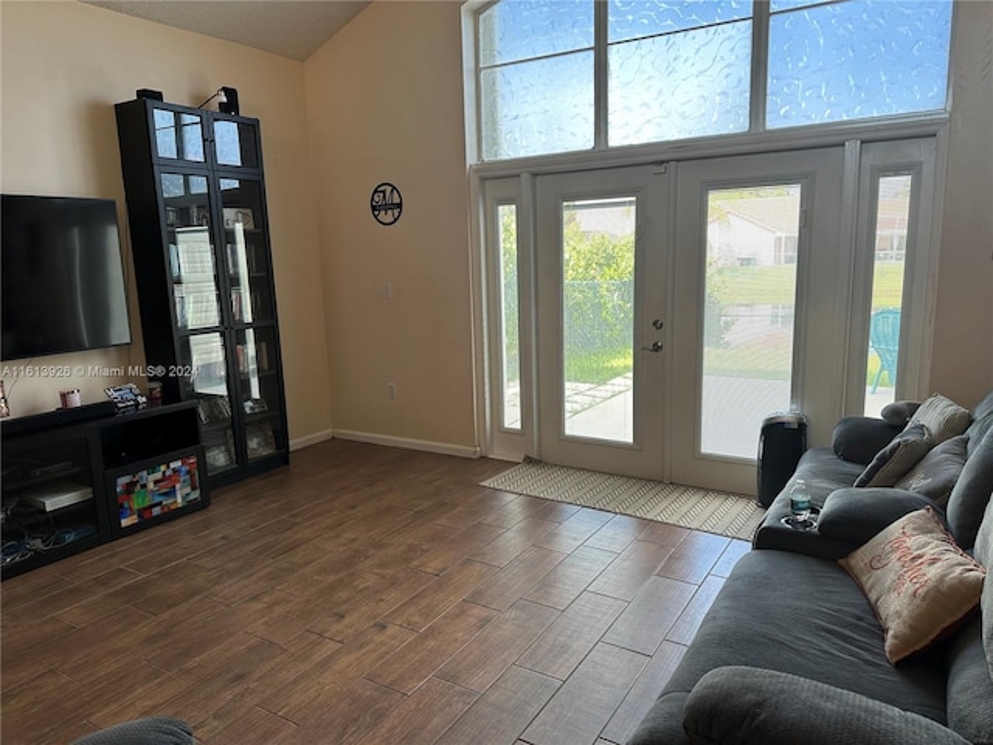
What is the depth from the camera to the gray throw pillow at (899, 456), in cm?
255.5
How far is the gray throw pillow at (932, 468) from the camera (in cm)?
237.7
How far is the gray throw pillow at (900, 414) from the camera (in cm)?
312.1
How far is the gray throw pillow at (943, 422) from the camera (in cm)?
264.8
